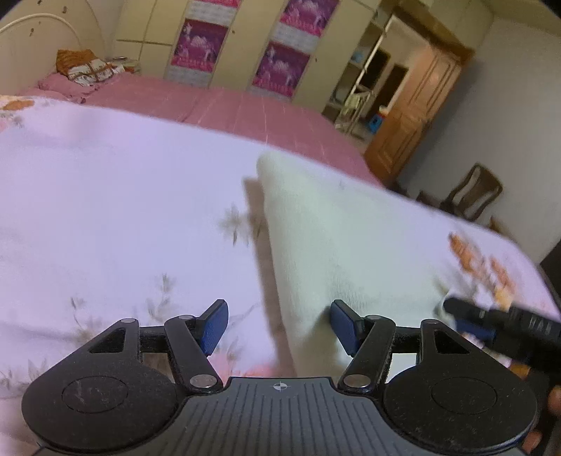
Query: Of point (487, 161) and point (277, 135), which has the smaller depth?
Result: point (277, 135)
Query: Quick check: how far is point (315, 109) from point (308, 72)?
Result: 0.39 meters
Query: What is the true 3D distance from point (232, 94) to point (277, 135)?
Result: 0.60 meters
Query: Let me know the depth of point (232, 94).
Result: 1.47 meters
